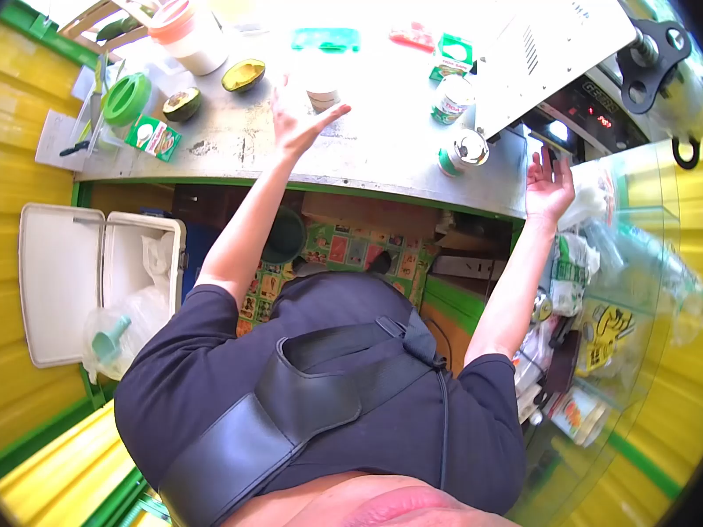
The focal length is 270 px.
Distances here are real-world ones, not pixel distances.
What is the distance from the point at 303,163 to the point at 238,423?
1.558 feet

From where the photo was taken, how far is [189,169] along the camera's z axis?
0.503 metres

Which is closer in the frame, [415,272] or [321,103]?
[321,103]

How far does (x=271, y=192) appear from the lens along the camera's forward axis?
0.388 m

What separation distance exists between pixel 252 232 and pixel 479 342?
0.400 metres

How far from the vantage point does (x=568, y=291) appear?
0.481m

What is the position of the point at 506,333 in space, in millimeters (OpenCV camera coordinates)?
(244, 110, 367)

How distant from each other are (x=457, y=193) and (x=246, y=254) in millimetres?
426

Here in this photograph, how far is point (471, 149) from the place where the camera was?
42.2cm

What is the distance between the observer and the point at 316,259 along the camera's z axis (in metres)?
1.427

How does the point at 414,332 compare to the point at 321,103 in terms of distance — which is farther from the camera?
the point at 321,103

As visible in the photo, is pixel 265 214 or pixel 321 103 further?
pixel 321 103

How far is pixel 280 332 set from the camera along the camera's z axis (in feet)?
0.844

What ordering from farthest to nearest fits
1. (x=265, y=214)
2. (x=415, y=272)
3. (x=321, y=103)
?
(x=415, y=272), (x=321, y=103), (x=265, y=214)

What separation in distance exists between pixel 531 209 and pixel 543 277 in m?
0.272

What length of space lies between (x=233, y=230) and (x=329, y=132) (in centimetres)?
28.7

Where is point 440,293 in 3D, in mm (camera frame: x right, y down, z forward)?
(385, 131, 1129)

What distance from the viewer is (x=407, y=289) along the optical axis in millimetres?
1415

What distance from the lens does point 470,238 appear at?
3.806ft

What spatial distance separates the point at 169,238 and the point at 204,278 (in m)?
0.451

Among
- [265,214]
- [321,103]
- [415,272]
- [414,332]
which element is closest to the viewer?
[414,332]

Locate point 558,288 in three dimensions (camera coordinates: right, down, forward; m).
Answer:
(0.498, 0.064, 0.508)

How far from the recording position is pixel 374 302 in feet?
1.287
